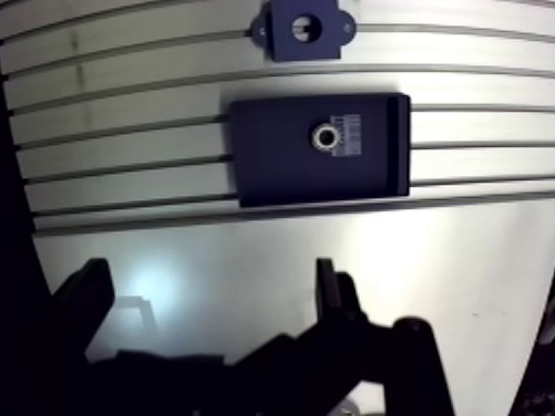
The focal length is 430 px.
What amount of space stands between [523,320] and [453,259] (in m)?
0.205

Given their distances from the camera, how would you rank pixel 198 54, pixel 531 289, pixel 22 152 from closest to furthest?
pixel 198 54 → pixel 22 152 → pixel 531 289

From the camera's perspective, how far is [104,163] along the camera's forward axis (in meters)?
0.517

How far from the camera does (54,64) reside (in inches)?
18.57

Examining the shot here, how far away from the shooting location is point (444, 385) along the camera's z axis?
0.302 feet

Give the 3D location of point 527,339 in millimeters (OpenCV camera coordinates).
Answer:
(440, 229, 627)

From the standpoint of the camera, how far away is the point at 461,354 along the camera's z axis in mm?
633

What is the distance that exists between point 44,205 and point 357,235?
0.435m

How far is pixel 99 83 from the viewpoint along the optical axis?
47.9 cm

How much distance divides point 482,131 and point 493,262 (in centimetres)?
19.9

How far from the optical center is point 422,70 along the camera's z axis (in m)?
0.484

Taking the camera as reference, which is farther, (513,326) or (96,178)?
(513,326)

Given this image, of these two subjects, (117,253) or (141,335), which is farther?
(141,335)

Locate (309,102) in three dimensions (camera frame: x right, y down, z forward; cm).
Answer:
(3.7, -12.4, 48.9)

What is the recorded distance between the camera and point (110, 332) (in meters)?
0.603

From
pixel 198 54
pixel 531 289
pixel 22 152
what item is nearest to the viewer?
pixel 198 54

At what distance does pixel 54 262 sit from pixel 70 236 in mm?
56

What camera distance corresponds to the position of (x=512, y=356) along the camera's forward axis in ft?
2.106

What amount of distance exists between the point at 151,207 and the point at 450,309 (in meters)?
0.460

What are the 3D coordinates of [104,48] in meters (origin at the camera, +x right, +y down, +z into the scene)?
(-0.212, -0.196, 0.463)

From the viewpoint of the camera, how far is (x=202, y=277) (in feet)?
1.860

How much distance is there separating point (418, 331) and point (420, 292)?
0.509m
